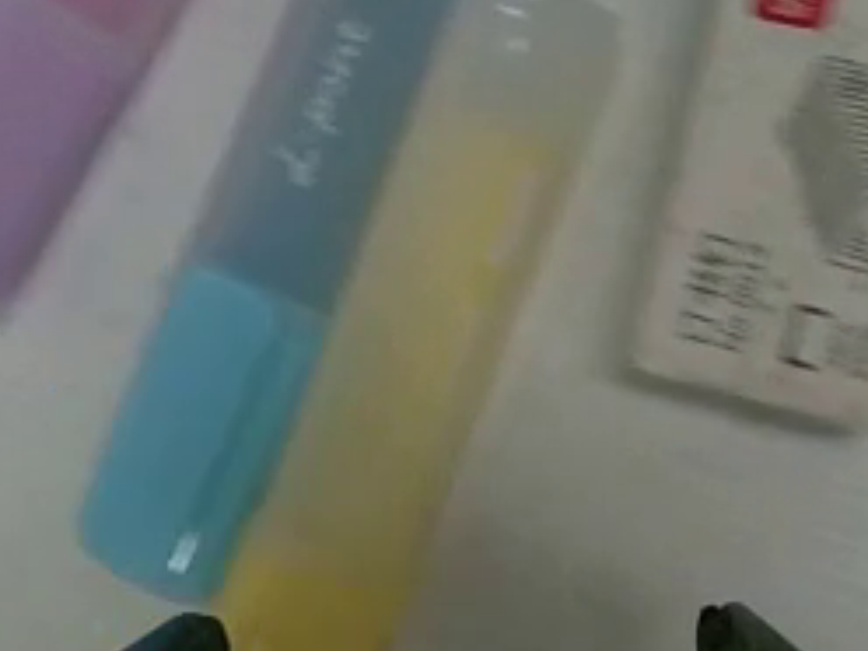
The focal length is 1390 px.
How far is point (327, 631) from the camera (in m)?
0.180
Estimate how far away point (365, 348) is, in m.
0.172
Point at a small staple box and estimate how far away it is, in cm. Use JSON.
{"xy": [813, 169], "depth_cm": 15.6}
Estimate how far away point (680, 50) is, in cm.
17.3
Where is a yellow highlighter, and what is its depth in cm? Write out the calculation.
Position in the image: (383, 414)
Opposite edges: (317, 378), (466, 439)
Apparent size = √((466 − 317)² + (439 − 378)²) = 161 px
Actual size ≈ 2.1 cm
Distance from the camera = focal length × actual size ÷ apparent size = 1390 × 2.1 ÷ 161 = 18.1 cm
